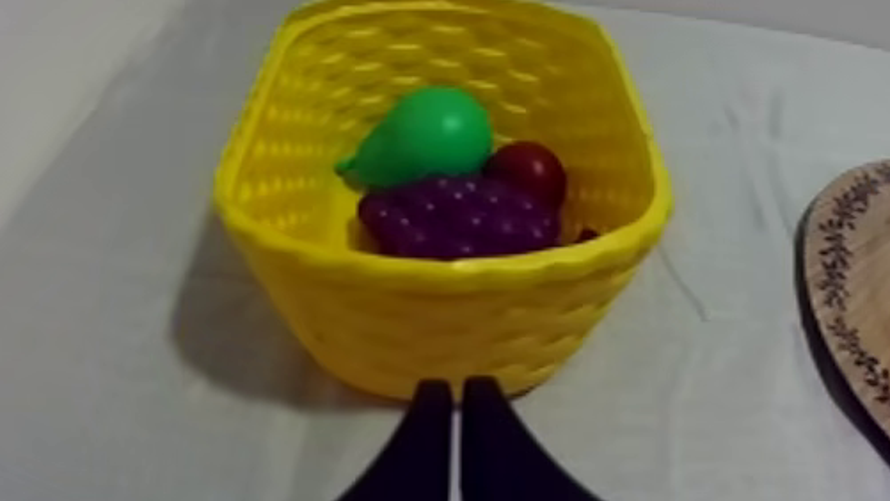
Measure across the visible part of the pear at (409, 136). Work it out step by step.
Actual size ≈ 8.2 cm
Edge pixels: (359, 144), (491, 124)
Apparent size = √((491 - 359)² + (144 - 124)²) = 134 px
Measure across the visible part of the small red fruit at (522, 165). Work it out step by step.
Actual size ≈ 4.6 cm
Edge pixels: (496, 150), (565, 190)
Apparent size = √((565 - 496)² + (190 - 150)²) = 80 px
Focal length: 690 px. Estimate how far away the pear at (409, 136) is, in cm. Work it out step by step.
Distance from the camera = focal length × actual size / apparent size = 690 × 8.2 / 134 = 42.2 cm
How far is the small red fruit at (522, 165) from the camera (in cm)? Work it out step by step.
Distance from the camera = focal length × actual size / apparent size = 690 × 4.6 / 80 = 39.7 cm
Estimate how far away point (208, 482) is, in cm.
28.6
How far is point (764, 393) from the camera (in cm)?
31.0
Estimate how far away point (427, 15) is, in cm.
41.2
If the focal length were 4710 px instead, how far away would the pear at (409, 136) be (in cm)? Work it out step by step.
Distance from the camera = focal length × actual size / apparent size = 4710 × 8.2 / 134 = 288.2 cm
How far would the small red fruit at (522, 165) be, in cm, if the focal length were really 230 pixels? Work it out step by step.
Distance from the camera = focal length × actual size / apparent size = 230 × 4.6 / 80 = 13.2 cm
